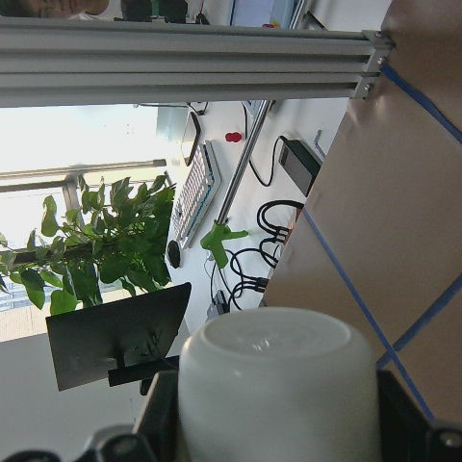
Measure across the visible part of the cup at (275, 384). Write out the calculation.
Actual span: about 5.4 cm
Edge pixels: (179, 384), (375, 384)
Apparent span = 375 - 179 = 196 px
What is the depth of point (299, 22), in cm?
68.6
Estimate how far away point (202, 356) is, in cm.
12.2
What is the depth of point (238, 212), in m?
1.065
